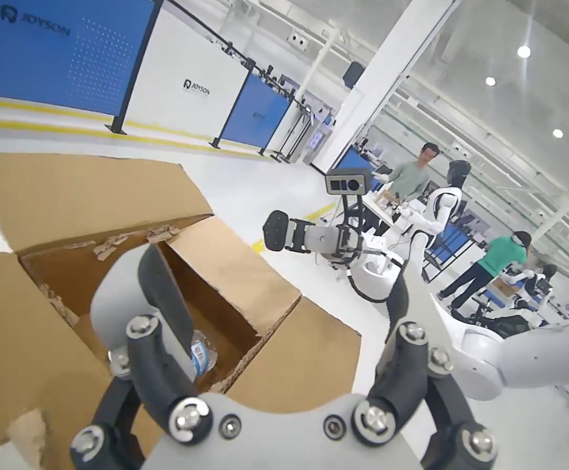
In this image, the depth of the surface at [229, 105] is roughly 3.270 m.
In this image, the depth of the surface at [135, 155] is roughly 2.195 m.
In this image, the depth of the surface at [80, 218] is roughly 0.290 m.
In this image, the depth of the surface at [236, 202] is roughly 2.769 m.
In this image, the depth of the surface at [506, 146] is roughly 6.117 m.
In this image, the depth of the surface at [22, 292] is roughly 0.195 m.
